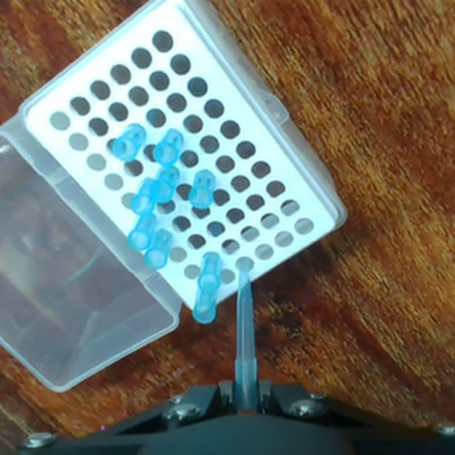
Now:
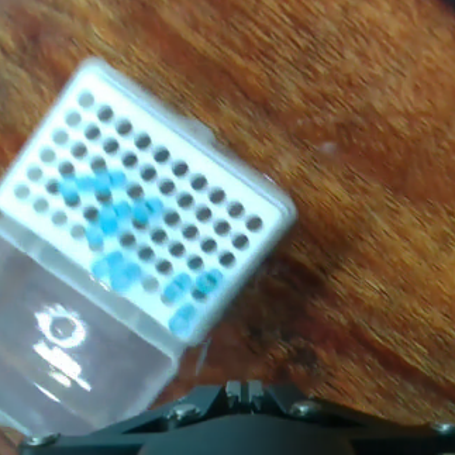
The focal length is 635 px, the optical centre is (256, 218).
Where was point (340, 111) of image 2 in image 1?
[411, 102]
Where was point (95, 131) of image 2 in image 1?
[163, 81]
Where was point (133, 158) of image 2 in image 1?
[197, 123]
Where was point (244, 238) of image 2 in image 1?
[289, 237]
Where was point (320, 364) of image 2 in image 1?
[302, 330]
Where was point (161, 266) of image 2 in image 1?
[194, 240]
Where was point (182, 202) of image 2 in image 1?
[237, 184]
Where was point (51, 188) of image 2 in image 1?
[96, 127]
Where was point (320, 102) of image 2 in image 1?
[395, 85]
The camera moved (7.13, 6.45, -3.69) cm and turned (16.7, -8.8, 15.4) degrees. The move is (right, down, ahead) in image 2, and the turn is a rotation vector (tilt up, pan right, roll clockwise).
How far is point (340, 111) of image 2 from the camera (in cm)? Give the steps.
Same point in image 1: (411, 102)
Lens distortion: small
Without the rotation = (411, 102) rotated by (-16.7, 8.8, -15.4) degrees = (501, 234)
Parallax in x = 501 - 340 = 161 px
Pixels from centre = 501 - 256 = 245 px
Depth = (focal length * move right - pixels from centre * move ahead) / parallax = (635 * 7.13 - 245 * (-3.69)) / 161 = (4527.55 - (-904.05)) / 161 = 5431.6 / 161 = 33.7 cm
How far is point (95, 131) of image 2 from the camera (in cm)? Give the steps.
Same point in image 1: (163, 81)
Lens distortion: small
Without the rotation = (163, 81) rotated by (-16.7, 8.8, -15.4) degrees = (254, 283)
Parallax in x = 254 - 95 = 159 px
Pixels from centre = 254 - 256 = -2 px
Depth = (focal length * move right - pixels from centre * move ahead) / parallax = (635 * 7.13 - (-2) * (-3.69)) / 159 = (4527.55 - 7.38) / 159 = 4520.17 / 159 = 28.4 cm
